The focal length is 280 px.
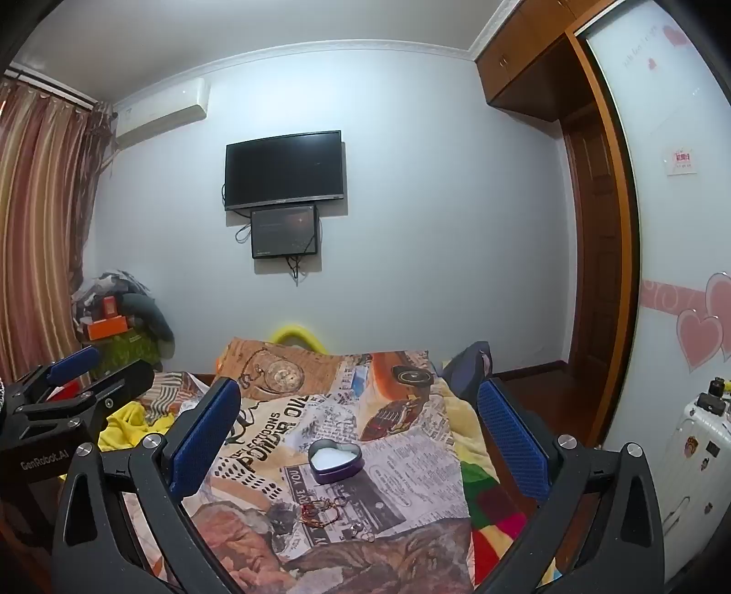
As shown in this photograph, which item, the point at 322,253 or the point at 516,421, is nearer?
the point at 516,421

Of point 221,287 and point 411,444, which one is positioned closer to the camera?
point 411,444

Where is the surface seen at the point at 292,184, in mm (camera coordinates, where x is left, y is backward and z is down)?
(368, -1479, -669)

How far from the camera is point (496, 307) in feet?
5.675

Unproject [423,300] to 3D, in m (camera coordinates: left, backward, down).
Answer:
(-0.406, -1.695, -0.012)

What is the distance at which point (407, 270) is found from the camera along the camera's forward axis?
165.9 centimetres

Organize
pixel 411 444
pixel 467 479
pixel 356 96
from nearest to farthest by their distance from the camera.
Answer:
pixel 467 479 < pixel 411 444 < pixel 356 96

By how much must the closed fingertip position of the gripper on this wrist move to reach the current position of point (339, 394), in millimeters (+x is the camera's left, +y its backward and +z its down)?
(50, -640, 224)

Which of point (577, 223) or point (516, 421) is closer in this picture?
point (516, 421)

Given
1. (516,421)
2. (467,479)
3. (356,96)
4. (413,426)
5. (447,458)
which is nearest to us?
(516,421)

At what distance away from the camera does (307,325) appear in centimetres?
168.8

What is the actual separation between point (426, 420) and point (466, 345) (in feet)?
4.207

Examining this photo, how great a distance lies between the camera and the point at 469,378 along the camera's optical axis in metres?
1.473

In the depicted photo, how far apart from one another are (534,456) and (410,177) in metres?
1.724

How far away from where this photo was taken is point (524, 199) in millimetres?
1614

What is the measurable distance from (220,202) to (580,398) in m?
2.684

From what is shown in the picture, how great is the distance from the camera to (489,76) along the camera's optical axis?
132.1 cm

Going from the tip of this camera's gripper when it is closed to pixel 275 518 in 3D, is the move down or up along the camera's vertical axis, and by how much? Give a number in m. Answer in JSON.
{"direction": "down", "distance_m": 0.270}

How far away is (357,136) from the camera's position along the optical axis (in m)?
1.514

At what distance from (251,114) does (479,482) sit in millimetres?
2073

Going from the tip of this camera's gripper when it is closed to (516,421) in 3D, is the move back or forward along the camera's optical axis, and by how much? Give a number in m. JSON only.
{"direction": "back", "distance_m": 0.046}

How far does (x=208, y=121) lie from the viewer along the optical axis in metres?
1.433

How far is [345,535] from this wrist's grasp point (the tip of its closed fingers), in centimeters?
31.4

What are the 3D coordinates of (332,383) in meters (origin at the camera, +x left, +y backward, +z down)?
(0.079, -0.888, 0.263)

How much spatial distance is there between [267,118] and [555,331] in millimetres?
2562

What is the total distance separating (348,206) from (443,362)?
114.9 centimetres

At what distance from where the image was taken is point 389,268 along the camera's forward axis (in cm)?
165.4
